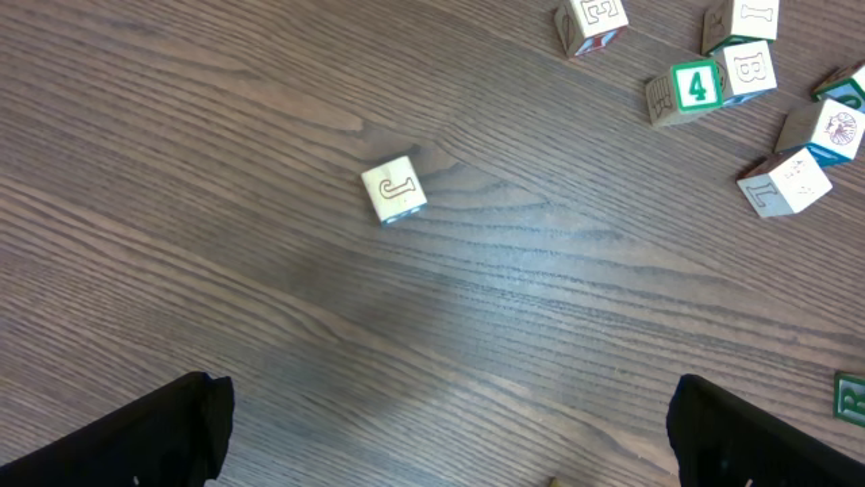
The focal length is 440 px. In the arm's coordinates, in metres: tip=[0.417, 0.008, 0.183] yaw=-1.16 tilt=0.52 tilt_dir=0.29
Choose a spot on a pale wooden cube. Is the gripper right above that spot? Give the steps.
Pale wooden cube: pixel (392, 183)
Where the gripper would land: (411, 315)
Error right in the picture ≈ -0.013 m
Error up in the picture ≈ 0.079 m
Picture right, in the arm's axes = (cos(yaw), sin(yaw)) = (cos(-1.16), sin(-1.16)) = (0.399, -0.917)
Picture up, in the arm's axes = (-sin(yaw), cos(yaw)) = (0.917, 0.399)
Move = error right * picture right + error up * picture up = -0.013 * (0.399, -0.917) + 0.079 * (0.917, 0.399) = (0.067, 0.043) m
Goal = tip + move = (0.417, 0.008) + (0.067, 0.043) = (0.484, 0.051) m
Distance to move = sqrt(0.067^2 + 0.043^2) = 0.080 m
Lined up (within 0.02 m)? 0.080 >= 0.02, so no
